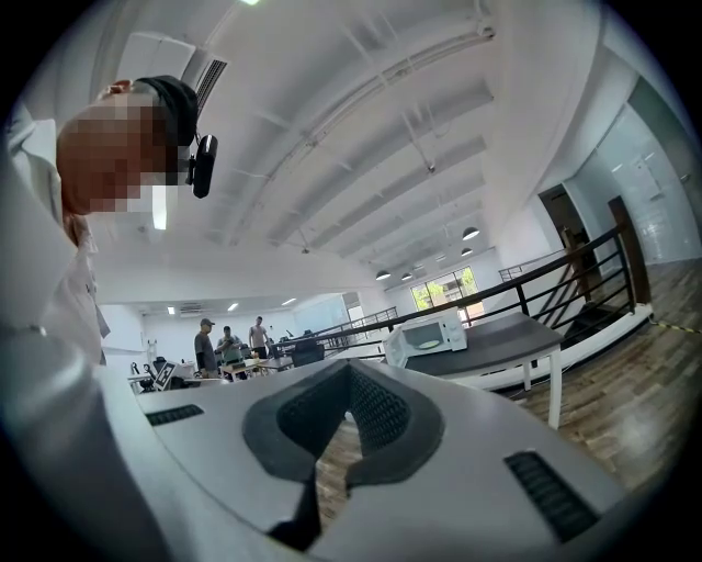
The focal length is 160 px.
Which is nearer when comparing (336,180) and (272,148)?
(272,148)

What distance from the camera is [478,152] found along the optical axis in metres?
2.682

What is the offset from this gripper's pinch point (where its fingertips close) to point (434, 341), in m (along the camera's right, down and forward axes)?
(0.670, 0.416, 1.059)

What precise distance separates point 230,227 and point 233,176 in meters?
1.330

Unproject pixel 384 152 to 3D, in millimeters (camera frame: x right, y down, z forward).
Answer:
(642, -2349, 2555)

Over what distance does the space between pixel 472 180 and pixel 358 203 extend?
3.620m

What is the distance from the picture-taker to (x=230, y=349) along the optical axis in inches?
139.79

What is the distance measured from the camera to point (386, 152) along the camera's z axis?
254.0 cm

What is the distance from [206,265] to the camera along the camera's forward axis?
305.0 centimetres

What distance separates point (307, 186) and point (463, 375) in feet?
12.019

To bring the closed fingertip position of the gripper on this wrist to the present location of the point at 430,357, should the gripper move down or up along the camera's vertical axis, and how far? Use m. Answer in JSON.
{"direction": "down", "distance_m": 0.487}

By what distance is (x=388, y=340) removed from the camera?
3.186ft

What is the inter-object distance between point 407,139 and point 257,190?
2759 mm

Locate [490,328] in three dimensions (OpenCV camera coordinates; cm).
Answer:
(115.1, 38.6, 108.9)

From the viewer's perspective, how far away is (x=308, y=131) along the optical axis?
177.6 cm

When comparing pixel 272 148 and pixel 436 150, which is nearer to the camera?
pixel 272 148

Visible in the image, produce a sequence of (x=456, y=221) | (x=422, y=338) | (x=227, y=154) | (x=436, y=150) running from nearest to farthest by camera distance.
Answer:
(x=422, y=338) → (x=227, y=154) → (x=436, y=150) → (x=456, y=221)

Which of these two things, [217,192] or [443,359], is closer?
[443,359]

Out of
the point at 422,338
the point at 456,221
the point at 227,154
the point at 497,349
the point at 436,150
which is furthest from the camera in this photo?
the point at 456,221

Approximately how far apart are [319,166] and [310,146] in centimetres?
73.8

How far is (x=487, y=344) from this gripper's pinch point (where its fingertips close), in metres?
1.243

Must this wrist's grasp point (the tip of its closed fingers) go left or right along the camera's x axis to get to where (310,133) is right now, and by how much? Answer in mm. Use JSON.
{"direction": "left", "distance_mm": 500}

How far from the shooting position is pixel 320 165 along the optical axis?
2659 mm

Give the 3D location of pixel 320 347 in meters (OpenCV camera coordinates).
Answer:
(-0.442, 1.035, 2.488)

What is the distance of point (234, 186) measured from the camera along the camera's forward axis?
227.6 centimetres

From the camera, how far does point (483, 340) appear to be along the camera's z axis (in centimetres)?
95.3

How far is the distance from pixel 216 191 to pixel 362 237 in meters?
4.784
